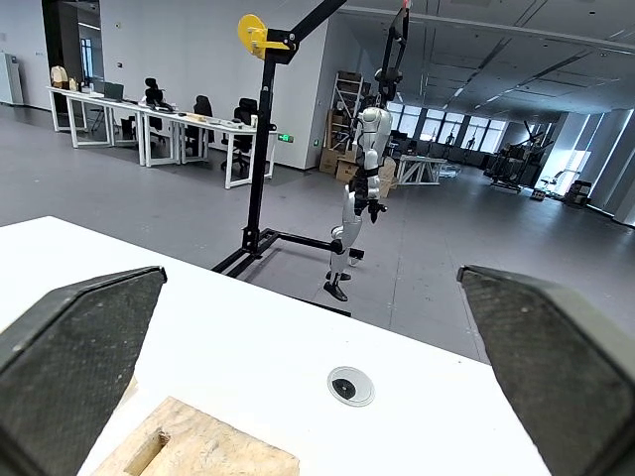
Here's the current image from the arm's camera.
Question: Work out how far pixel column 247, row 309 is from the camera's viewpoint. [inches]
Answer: 18.1 in

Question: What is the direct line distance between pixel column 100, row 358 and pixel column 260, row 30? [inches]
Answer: 70.0 in

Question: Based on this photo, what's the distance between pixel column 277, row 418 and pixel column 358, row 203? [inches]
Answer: 54.1 in

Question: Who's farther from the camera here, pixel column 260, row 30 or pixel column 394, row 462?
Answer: pixel column 260, row 30

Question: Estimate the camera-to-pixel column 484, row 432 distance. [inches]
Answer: 13.2 in

